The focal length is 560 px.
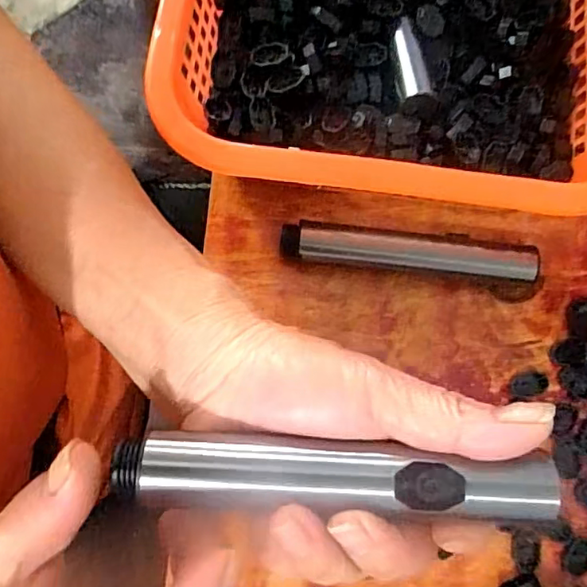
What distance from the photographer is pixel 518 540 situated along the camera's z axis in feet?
1.025

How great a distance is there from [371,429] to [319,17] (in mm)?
256

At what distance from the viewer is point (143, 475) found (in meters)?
0.191

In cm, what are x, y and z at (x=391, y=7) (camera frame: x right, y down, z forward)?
(6.0, -17.5, 34.2)

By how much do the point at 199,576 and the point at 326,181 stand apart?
18.0cm

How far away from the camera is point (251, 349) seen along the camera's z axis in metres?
0.205

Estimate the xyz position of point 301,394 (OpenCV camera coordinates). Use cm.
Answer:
(0.3, 3.6, 19.8)

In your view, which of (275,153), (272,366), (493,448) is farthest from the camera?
(275,153)

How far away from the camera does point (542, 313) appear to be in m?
0.342

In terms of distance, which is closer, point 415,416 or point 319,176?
point 415,416

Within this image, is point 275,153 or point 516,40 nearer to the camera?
point 275,153

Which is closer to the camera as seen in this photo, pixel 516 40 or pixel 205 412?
pixel 205 412

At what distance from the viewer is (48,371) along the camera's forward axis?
0.873 ft

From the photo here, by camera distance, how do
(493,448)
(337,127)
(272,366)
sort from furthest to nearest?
(337,127), (272,366), (493,448)

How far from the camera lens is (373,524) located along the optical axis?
7.19 inches

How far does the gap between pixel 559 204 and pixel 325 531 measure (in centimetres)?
18.7

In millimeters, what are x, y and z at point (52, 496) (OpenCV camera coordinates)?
(-77, 65, 178)

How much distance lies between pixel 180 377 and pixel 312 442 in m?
0.057

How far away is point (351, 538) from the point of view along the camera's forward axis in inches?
7.09

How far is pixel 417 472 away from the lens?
186 mm

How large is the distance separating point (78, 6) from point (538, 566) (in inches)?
30.83

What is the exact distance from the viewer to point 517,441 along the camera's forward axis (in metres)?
0.179

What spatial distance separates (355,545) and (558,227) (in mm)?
257
